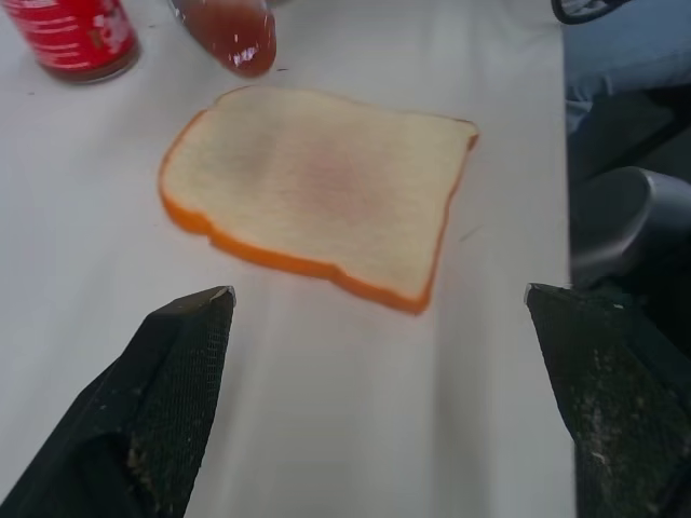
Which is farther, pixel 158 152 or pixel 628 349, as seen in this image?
pixel 158 152

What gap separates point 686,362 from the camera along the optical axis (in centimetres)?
6.3

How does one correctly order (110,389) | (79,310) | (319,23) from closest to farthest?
(110,389) → (79,310) → (319,23)

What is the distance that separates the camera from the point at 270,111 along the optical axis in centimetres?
21.6

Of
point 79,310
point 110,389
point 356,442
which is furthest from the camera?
point 79,310

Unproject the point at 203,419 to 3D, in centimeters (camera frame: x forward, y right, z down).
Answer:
(8.0, -2.7, 3.0)

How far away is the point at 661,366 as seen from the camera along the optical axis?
63 millimetres

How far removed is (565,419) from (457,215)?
0.123m

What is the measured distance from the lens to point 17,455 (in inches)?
5.58

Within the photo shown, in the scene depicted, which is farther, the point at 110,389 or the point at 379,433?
the point at 379,433

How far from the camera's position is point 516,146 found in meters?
0.218

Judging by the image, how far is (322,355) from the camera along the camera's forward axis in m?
0.160

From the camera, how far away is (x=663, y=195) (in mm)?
333

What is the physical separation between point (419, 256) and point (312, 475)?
8.9 centimetres

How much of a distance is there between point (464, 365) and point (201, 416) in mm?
107

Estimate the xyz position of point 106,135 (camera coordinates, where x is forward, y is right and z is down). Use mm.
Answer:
(223, -127, -66)

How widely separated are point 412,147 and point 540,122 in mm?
77

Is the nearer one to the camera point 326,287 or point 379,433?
point 379,433

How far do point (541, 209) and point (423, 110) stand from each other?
0.084m

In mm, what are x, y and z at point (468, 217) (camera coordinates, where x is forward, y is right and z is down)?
(194, 56, -20)

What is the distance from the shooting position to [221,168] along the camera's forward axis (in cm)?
19.4

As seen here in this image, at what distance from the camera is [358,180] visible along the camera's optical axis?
19.3 cm

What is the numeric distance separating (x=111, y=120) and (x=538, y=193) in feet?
0.740
